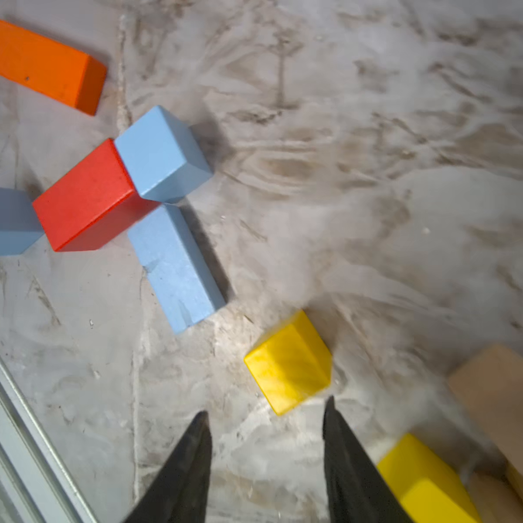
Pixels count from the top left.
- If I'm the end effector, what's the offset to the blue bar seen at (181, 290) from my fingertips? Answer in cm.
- Left: 4.7 cm / up: 0.5 cm / forward: 6.9 cm
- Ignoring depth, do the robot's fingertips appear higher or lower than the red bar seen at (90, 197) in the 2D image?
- Lower
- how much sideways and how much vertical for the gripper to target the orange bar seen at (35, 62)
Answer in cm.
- Left: 13.7 cm / up: 10.8 cm
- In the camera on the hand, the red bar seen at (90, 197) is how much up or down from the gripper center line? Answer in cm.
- Up: 4.8 cm
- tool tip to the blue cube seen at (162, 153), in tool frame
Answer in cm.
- Left: 5.1 cm / up: 6.8 cm / forward: 8.0 cm
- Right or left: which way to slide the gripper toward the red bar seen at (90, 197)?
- Left
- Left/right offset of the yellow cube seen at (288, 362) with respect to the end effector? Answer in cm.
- Right: 0.8 cm
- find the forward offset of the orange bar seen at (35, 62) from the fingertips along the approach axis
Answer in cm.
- 13.7 cm
